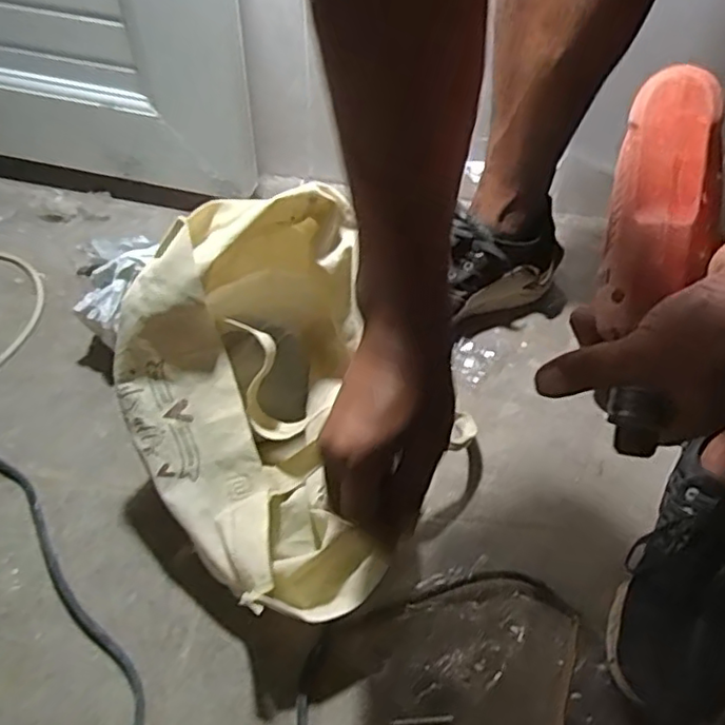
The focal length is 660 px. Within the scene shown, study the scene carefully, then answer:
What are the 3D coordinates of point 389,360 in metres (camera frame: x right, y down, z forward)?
(0.017, -0.001, 0.401)

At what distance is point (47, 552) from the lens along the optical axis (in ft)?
1.90

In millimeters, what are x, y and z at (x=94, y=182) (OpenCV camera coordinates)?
(-325, -217, 828)

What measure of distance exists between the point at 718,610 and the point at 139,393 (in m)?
0.47

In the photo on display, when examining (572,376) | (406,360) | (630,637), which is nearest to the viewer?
(572,376)

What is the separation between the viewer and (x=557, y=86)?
584mm

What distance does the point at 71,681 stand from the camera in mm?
514

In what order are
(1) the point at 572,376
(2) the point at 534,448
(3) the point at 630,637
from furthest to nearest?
(2) the point at 534,448
(3) the point at 630,637
(1) the point at 572,376

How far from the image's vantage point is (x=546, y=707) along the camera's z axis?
491 mm

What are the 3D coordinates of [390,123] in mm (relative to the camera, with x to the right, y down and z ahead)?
(17, -139, 394)

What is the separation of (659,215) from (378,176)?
16.1 cm

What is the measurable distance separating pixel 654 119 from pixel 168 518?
1.615 ft

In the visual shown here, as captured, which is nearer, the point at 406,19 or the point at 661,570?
the point at 406,19

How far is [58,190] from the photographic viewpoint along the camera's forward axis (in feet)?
2.75

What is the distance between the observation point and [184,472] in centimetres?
53.4

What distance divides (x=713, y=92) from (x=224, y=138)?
54.5 centimetres

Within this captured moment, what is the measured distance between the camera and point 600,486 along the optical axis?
0.62m

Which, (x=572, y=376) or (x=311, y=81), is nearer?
(x=572, y=376)

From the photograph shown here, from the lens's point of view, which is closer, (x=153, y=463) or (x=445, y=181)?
(x=445, y=181)

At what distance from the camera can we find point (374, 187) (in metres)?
0.40

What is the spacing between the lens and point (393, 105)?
1.280 ft

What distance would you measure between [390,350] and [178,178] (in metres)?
0.52

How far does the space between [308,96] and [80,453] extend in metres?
0.51
